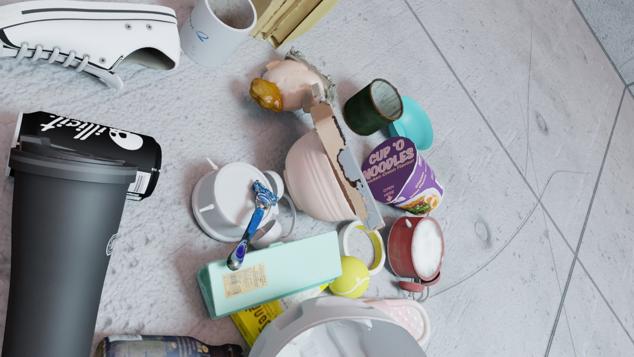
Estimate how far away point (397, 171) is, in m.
0.763
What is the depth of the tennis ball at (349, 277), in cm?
69.2
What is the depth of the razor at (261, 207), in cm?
57.1
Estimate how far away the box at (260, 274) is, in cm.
58.8
